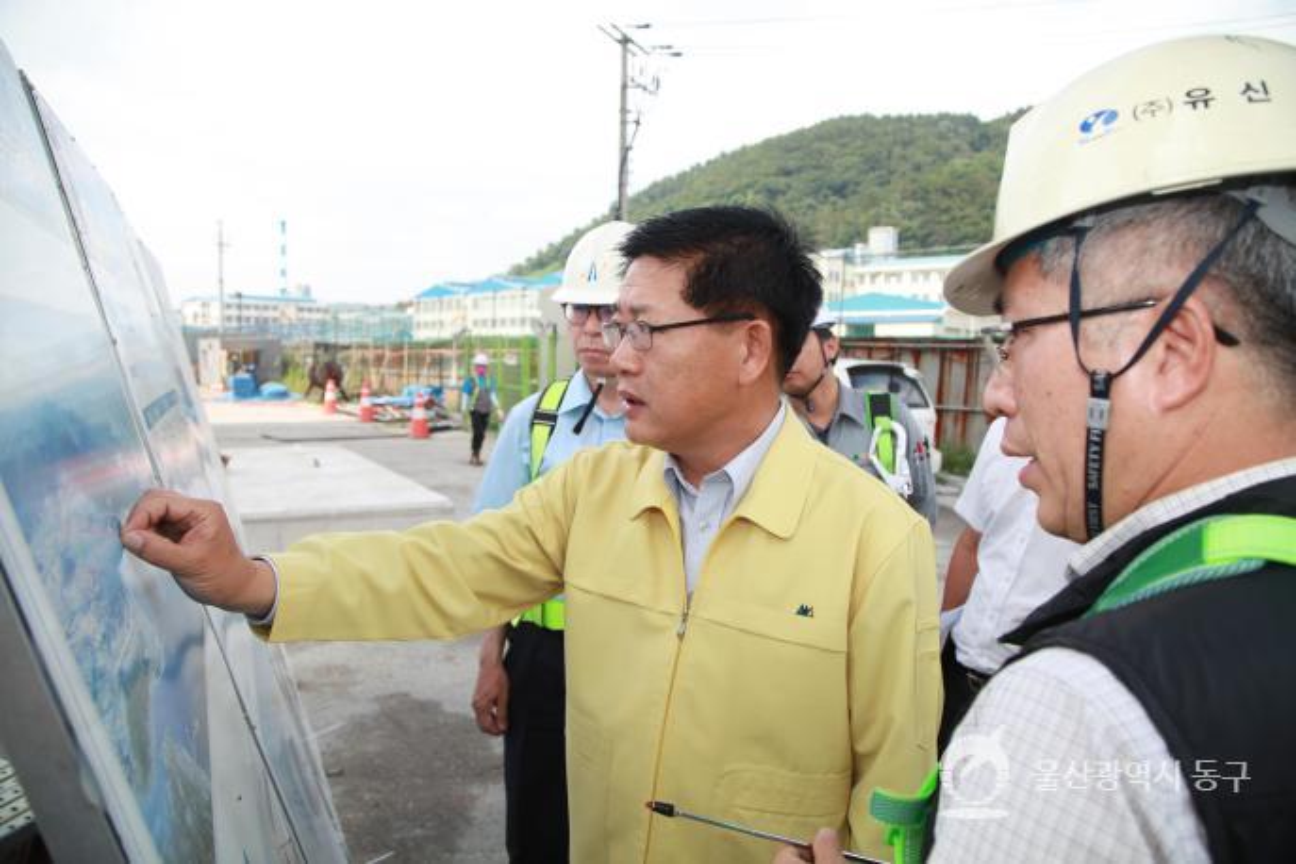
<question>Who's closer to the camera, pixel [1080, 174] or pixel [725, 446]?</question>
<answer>Pixel [1080, 174].</answer>
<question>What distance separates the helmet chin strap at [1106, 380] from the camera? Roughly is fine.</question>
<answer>About 474 mm.</answer>
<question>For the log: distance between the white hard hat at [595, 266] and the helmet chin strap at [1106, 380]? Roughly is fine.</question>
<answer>About 779 mm.</answer>
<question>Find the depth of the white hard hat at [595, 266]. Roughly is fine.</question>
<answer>About 1179 mm.</answer>
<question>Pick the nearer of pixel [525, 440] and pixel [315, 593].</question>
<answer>Pixel [315, 593].</answer>
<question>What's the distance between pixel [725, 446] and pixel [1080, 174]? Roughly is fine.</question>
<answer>About 338 mm.</answer>
